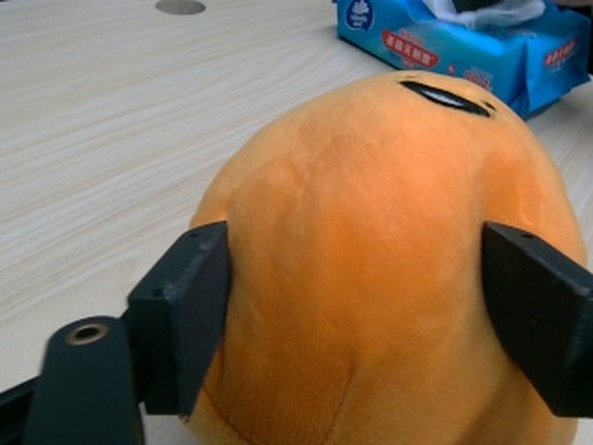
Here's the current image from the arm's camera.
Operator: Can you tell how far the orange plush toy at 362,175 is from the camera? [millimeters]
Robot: 84 mm
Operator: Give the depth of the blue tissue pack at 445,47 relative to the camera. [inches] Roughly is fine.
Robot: 12 in
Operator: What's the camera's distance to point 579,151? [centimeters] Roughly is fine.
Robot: 29 cm
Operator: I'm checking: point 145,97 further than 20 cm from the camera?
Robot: yes
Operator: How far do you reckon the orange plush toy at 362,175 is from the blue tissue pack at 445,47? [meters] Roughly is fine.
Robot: 0.28 m
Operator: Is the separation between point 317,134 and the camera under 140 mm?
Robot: yes
